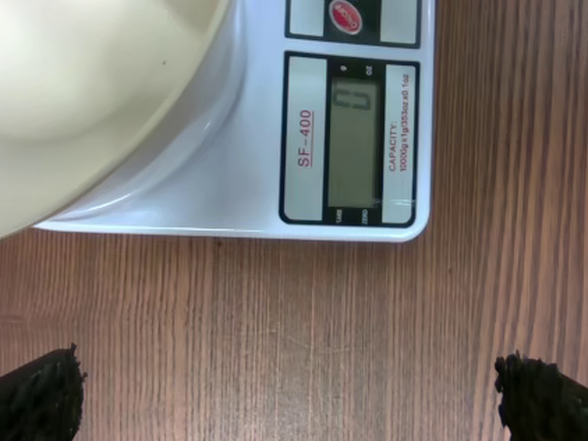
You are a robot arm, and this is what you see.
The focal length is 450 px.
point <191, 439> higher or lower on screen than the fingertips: lower
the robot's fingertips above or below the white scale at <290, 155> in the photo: below
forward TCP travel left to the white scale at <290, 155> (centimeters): 10
